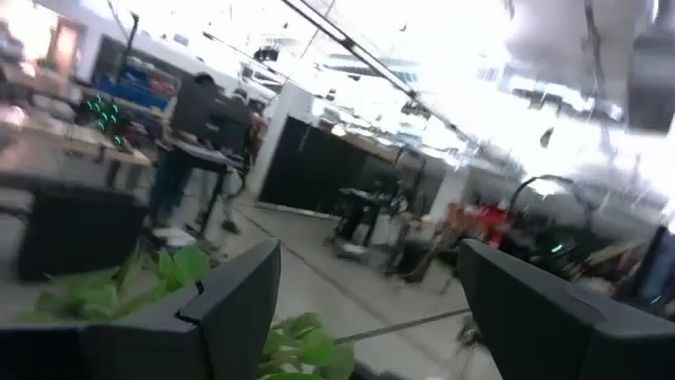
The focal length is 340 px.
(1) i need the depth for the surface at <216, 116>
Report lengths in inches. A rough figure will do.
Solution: Approximately 114 in.
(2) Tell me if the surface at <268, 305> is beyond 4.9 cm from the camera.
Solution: Yes.
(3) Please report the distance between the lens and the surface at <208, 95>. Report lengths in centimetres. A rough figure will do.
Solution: Roughly 283 cm.
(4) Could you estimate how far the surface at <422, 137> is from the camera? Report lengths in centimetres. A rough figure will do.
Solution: It's about 491 cm away.
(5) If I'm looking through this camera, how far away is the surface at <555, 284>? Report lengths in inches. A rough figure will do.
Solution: The camera is 3 in from the surface at <555, 284>.
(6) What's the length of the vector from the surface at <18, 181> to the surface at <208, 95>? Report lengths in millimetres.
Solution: It comes to 1399 mm.
